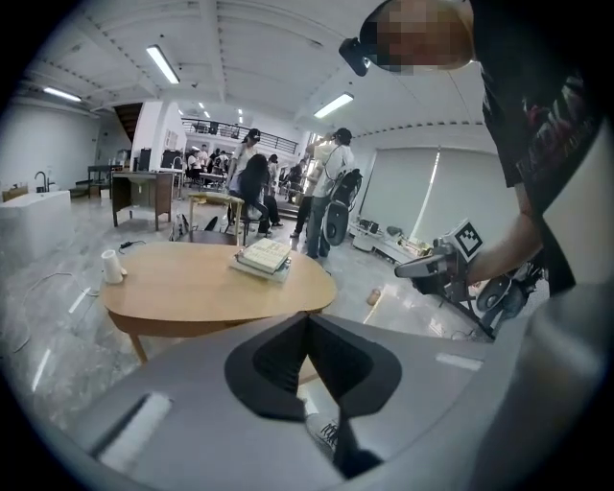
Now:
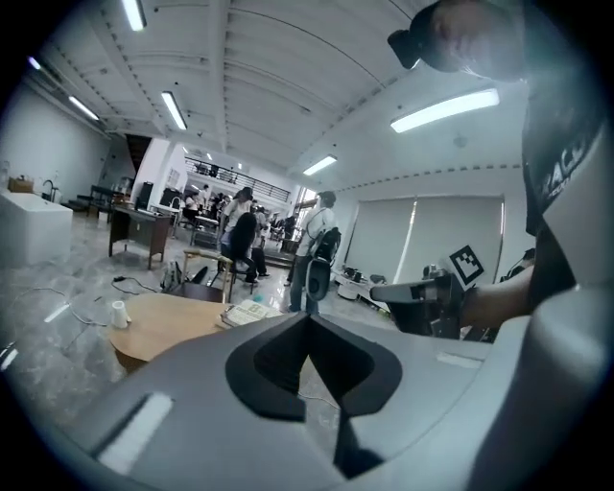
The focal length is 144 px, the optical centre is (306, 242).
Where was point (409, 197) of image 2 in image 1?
[432, 146]
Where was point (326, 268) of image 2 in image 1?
[344, 212]
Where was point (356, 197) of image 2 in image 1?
[373, 144]
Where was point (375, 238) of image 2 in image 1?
[393, 189]
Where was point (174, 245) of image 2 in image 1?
[181, 206]
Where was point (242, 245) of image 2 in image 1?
[253, 191]
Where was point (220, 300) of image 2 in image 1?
[233, 243]
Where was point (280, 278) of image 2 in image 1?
[293, 230]
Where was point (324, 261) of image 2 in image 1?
[343, 205]
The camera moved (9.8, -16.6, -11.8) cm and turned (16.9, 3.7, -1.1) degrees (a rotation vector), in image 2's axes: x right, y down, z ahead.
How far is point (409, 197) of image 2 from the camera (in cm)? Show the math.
Match in image 1: (432, 146)
Lens distortion: too large to triangulate
Depth: about 276.9 cm
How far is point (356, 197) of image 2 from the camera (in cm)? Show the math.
Match in image 1: (373, 144)
Lens distortion: too large to triangulate
Depth: about 416.6 cm
